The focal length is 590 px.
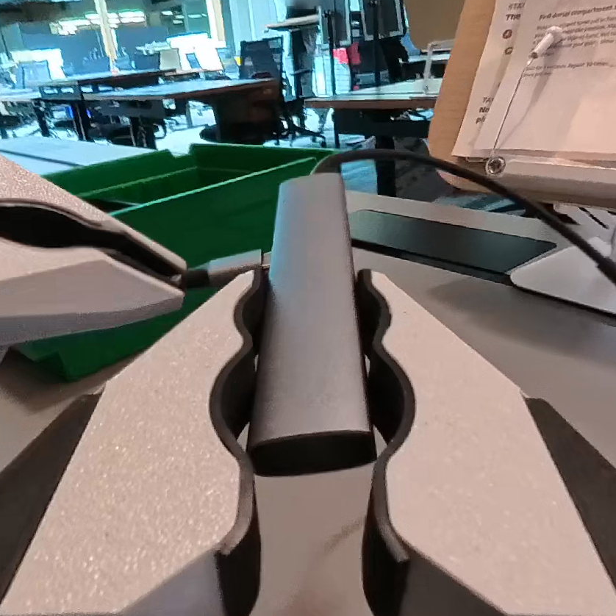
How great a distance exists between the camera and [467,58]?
430 millimetres

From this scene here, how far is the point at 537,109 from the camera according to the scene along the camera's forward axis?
1.236 feet

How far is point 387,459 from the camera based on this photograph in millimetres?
83

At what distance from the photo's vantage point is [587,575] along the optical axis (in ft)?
0.216

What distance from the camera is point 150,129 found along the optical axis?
4185mm

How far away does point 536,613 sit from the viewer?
0.062 meters

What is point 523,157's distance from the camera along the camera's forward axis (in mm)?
373
